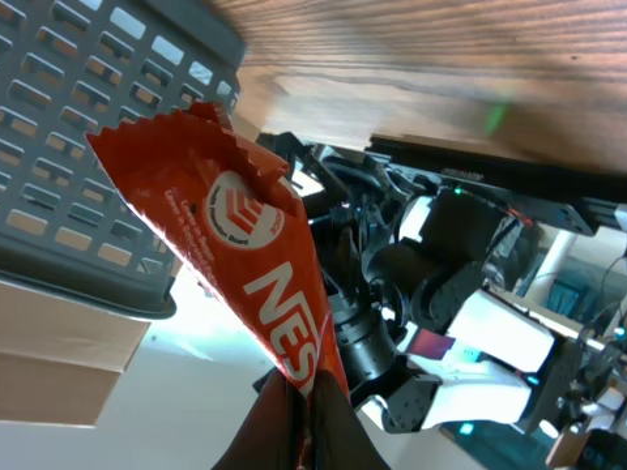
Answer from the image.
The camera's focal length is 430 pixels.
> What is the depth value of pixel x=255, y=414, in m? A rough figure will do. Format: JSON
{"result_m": 0.07}
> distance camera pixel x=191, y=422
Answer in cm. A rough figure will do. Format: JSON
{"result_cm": 280}
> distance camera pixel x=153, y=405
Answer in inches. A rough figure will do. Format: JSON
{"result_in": 106}
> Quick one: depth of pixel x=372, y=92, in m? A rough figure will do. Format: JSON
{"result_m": 0.37}
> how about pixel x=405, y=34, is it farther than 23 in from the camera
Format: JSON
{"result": false}
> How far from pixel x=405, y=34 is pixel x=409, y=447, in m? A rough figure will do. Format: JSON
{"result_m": 3.70}
